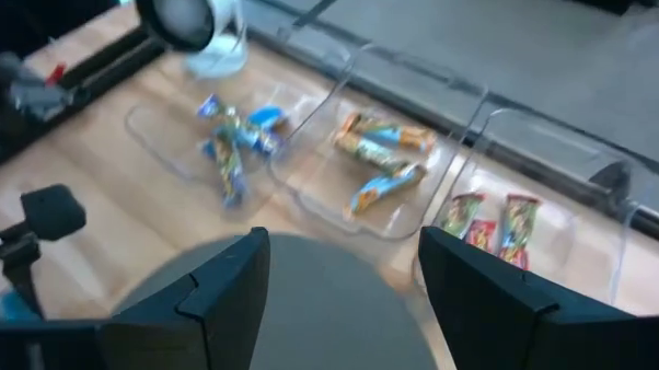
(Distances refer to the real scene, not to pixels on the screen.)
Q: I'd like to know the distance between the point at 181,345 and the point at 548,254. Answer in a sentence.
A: Between the point at 181,345 and the point at 548,254, the distance is 0.481 meters.
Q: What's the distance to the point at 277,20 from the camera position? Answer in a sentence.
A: Along the camera's viewing axis, the point at 277,20 is 2.232 meters out.
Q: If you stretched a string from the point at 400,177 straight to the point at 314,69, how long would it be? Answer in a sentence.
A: In the real scene, the point at 400,177 and the point at 314,69 are separated by 0.268 meters, point to point.
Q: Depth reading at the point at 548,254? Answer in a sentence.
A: The depth of the point at 548,254 is 0.431 meters.
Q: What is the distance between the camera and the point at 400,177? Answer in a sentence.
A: The depth of the point at 400,177 is 0.445 meters.
